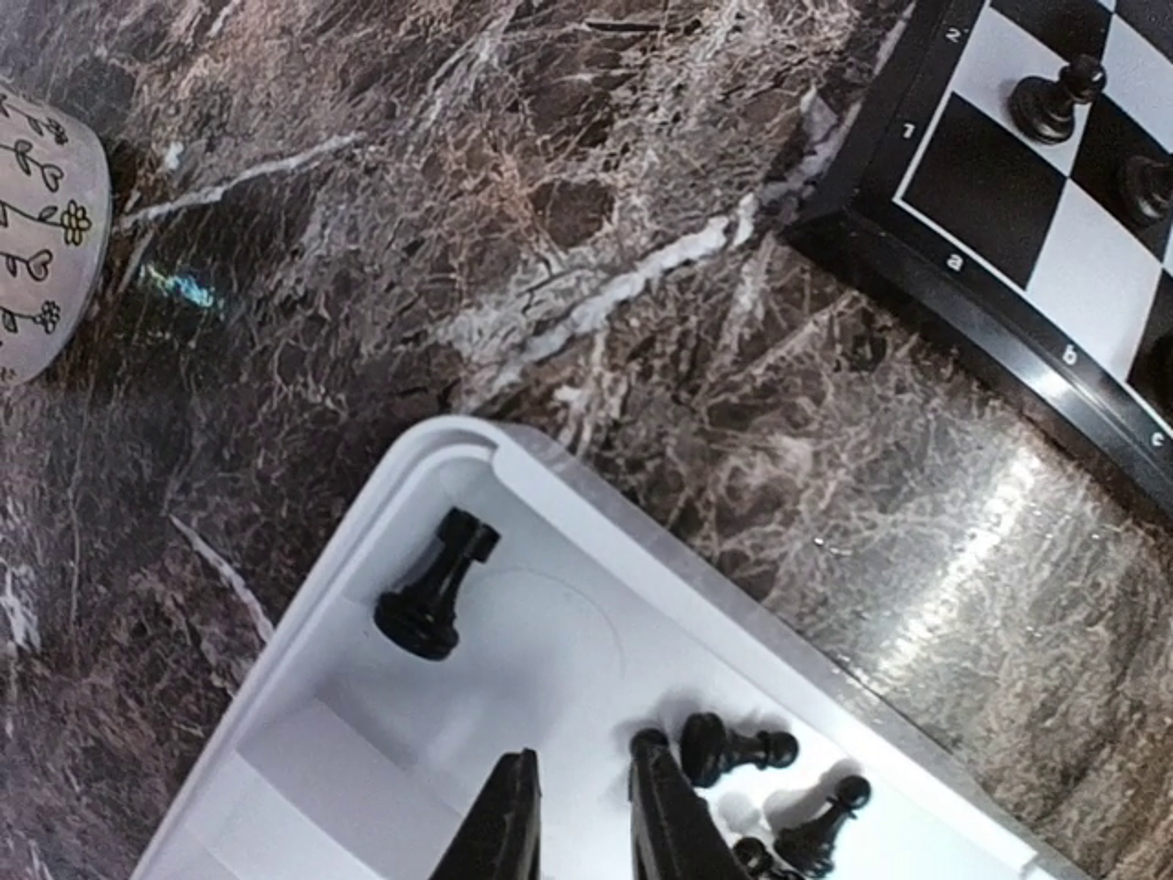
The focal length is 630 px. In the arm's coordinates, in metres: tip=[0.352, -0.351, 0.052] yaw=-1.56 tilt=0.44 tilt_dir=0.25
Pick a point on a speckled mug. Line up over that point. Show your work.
Speckled mug: at (55, 175)
Spot straight below the gripper: (601, 704)
Error right in the image ≈ -0.135 m
Error up in the image ≈ 0.125 m
Image right, in the arm's axes = (cos(yaw), sin(yaw)) = (cos(-1.56), sin(-1.56)) = (0.011, -1.000)
Image up, in the arm's axes = (-sin(yaw), cos(yaw)) = (1.000, 0.011)
Move = error right * image right + error up * image up = -0.135 * (0.011, -1.000) + 0.125 * (1.000, 0.011) = (0.124, 0.136) m
Goal = tip + move = (0.352, -0.351) + (0.124, 0.136) = (0.476, -0.215) m
Length of the move = sqrt(0.124^2 + 0.136^2) = 0.184 m
Lined up to begin with (within 0.02 m)? 0.184 >= 0.02, so no
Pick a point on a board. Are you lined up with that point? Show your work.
Board: at (992, 230)
Spot straight below the gripper: (601, 704)
Error right in the image ≈ 0.080 m
Error up in the image ≈ 0.094 m
Image right, in the arm's axes = (cos(yaw), sin(yaw)) = (cos(-1.56), sin(-1.56)) = (0.011, -1.000)
Image up, in the arm's axes = (-sin(yaw), cos(yaw)) = (1.000, 0.011)
Move = error right * image right + error up * image up = 0.080 * (0.011, -1.000) + 0.094 * (1.000, 0.011) = (0.095, -0.079) m
Goal = tip + move = (0.352, -0.351) + (0.095, -0.079) = (0.447, -0.430) m
Length of the move = sqrt(0.095^2 + (-0.079)^2) = 0.124 m
Lined up (within 0.02 m)? 0.124 >= 0.02, so no
